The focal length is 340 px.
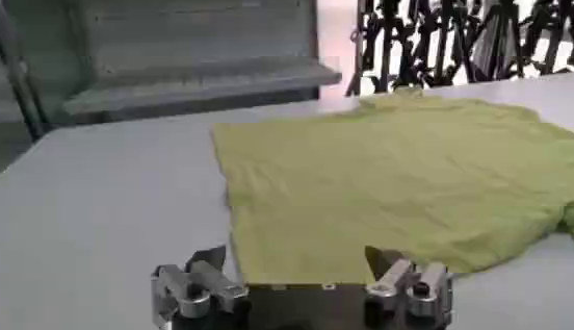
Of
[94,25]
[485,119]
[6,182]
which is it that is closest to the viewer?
[6,182]

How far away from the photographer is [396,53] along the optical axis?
55.07 inches

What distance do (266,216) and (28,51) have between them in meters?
0.950

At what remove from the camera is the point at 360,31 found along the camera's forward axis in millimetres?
1068

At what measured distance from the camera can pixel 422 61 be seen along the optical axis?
1394mm

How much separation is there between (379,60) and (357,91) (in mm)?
443

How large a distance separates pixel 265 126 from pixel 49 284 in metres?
0.390

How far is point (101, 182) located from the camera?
43.6 centimetres

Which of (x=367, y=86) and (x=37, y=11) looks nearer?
(x=37, y=11)

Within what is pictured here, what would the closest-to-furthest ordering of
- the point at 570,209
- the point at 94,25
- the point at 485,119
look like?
1. the point at 570,209
2. the point at 485,119
3. the point at 94,25

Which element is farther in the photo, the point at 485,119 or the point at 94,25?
the point at 94,25

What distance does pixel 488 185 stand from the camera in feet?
1.295

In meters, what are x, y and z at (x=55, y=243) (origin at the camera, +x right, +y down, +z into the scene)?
(-0.228, 0.077, 0.328)

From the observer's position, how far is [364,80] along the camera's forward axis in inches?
60.64

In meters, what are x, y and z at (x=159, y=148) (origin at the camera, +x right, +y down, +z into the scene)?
(-0.199, -0.026, 0.529)

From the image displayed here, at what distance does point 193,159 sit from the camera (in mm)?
486

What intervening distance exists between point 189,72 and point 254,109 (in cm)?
73.7

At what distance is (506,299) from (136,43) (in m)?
1.439

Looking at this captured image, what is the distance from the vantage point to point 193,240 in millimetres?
324

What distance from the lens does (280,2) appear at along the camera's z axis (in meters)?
1.398

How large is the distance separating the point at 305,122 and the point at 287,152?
124 mm

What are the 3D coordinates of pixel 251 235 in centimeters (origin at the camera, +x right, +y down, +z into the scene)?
(-3.5, 6.8, 32.7)
